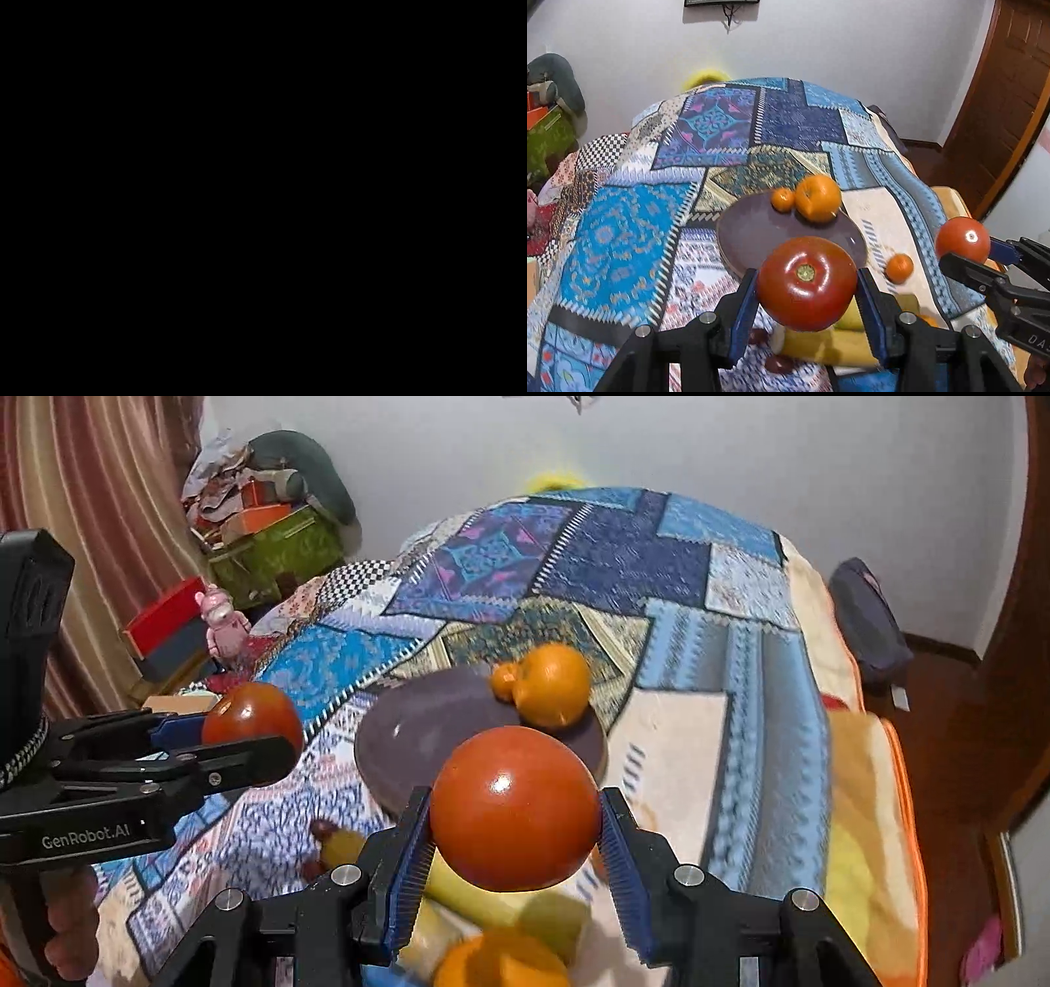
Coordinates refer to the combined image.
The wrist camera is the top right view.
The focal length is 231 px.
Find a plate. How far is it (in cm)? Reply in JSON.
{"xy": [748, 232], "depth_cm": 28.8}
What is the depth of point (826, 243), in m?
0.109
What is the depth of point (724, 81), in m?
0.533
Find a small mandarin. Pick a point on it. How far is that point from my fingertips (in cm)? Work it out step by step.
Where the fingertips would meet: at (808, 275), depth ~ 13.1 cm
Small mandarin: at (782, 200), depth ~ 32.7 cm
Forward = object depth - fingertip depth = 32.7 - 13.1 = 19.6 cm
Right of the fingertips ~ -3.8 cm
Down from the fingertips ~ -5.6 cm
Straight-line distance = sqrt(forward**2 + right**2 + down**2) = sqrt(19.6**2 + (-3.8)**2 + (-5.6)**2) = 20.7 cm
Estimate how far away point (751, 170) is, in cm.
39.5
